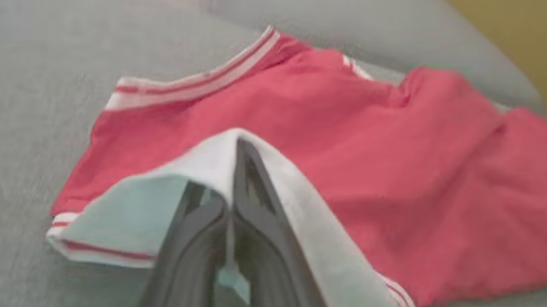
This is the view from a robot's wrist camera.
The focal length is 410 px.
Estimate depth: point (94,142). Tell me briefly. About 7.0 in from the camera.
Estimate depth: point (380,87). Tell me briefly. About 10.9 in from the camera.
Estimate depth: point (482,211). Tell me briefly. About 9.3 in from the camera.
Estimate depth: point (470,247). Tell me briefly. About 8.5 in from the camera.
Estimate depth: point (214,122). Tell me briefly. About 8.5 in from the camera.
Estimate depth: point (249,114). Tell me briefly. About 8.8 in from the camera.
From the camera, how far is point (221,158)? Tell me briefly. Around 3.7 in.
Distance from point (380,87) to point (214,122)? Tell me briefly. Somewhere around 4.9 in.
